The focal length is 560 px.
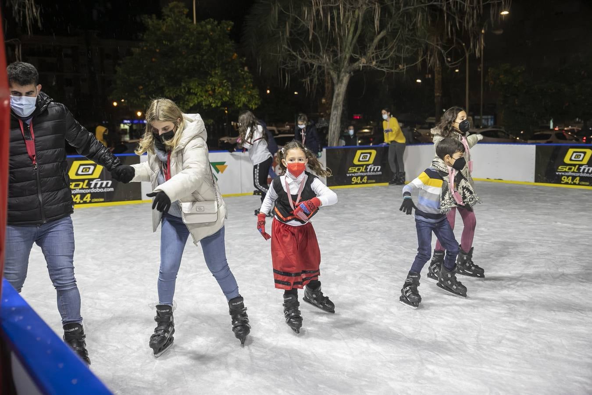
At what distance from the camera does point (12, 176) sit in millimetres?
2746

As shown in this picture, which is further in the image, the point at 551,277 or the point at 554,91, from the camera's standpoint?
the point at 554,91

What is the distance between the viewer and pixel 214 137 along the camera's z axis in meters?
36.1

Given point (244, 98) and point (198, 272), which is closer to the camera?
point (198, 272)

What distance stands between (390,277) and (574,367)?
204cm

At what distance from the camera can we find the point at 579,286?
182 inches

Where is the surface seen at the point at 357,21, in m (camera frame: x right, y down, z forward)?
(1.66, -4.73, 14.99)

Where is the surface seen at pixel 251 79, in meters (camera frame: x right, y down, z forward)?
(-1.74, -4.57, 21.53)

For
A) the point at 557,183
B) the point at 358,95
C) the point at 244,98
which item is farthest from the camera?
the point at 358,95

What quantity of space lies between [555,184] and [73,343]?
407 inches

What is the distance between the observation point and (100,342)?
11.6 feet

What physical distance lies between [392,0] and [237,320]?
12469mm

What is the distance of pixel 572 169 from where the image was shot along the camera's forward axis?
35.8 feet

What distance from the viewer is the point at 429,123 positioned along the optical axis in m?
36.7

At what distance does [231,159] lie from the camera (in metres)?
10.7

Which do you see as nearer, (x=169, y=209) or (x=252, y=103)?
(x=169, y=209)

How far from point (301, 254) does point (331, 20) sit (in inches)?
479

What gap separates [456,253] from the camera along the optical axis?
429 cm

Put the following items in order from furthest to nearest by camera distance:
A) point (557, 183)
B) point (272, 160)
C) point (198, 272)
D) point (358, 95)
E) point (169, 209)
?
point (358, 95) > point (557, 183) > point (272, 160) > point (198, 272) > point (169, 209)

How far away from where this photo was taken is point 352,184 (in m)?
11.7

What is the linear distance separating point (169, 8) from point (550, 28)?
3695 centimetres

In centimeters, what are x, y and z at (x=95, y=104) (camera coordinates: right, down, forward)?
(-1540, -716, 4278)

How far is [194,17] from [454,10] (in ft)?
43.0
